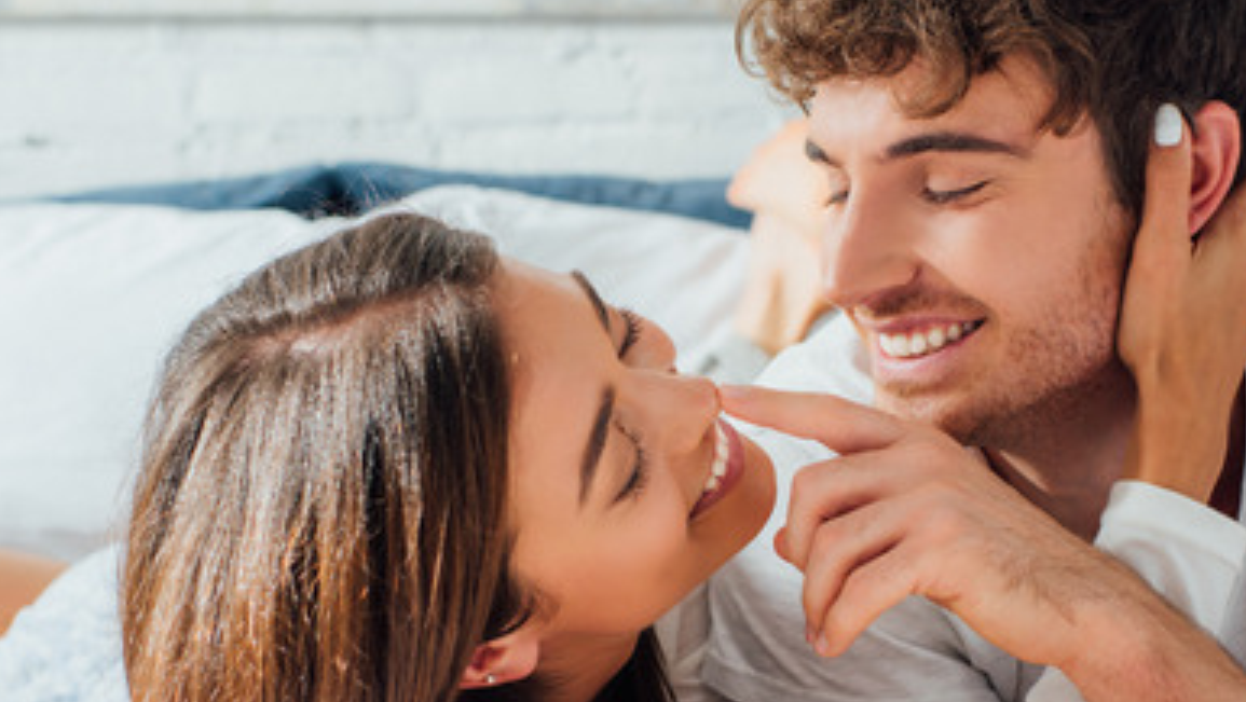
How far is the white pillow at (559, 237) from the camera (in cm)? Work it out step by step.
Opposite edges: (426, 189), (713, 345)
Physical size ≈ 35.5 cm
Size in pixels = √((713 - 426)² + (345 - 189)²) = 327 px
Focal length ≈ 2110 px
Depth = focal length × physical size / size in pixels = 2110 × 35.5 / 327 = 229.1 cm
